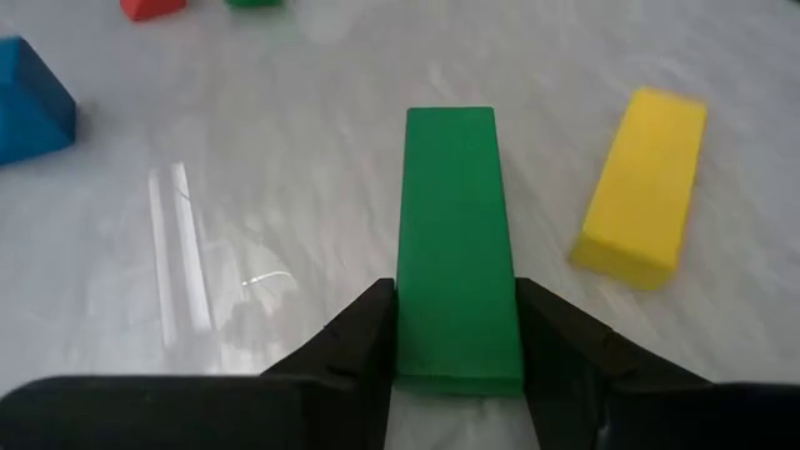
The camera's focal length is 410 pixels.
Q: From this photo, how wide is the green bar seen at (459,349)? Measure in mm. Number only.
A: 28
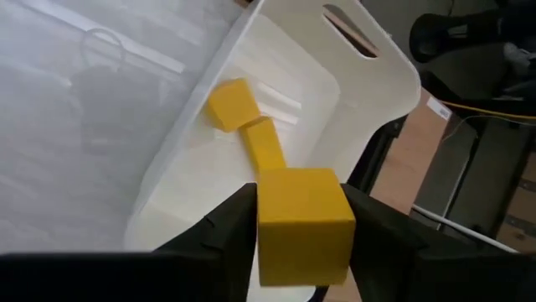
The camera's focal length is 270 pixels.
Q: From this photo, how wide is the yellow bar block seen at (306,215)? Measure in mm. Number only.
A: 29
